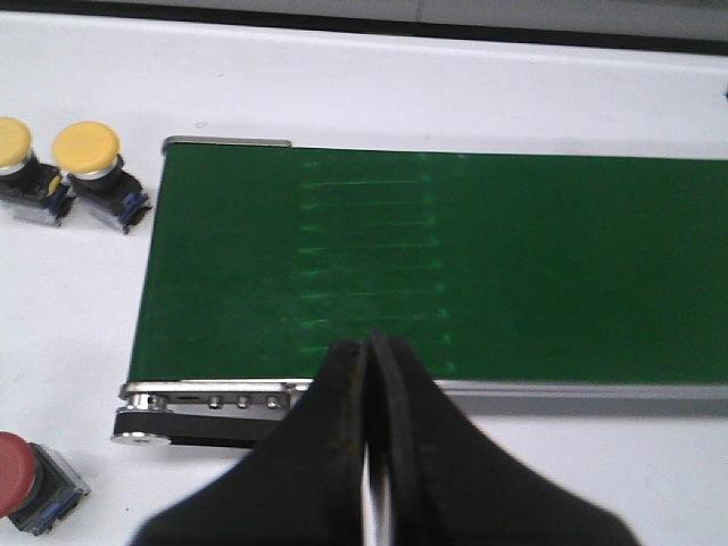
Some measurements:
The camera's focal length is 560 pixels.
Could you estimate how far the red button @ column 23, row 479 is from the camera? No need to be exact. 25 centimeters.
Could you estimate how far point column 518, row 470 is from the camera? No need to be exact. 7 centimeters.
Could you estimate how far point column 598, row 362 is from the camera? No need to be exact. 30 centimeters.
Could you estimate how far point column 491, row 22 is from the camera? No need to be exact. 51 centimeters.
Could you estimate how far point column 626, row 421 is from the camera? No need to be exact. 36 centimeters.
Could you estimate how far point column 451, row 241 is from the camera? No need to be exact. 33 centimeters.
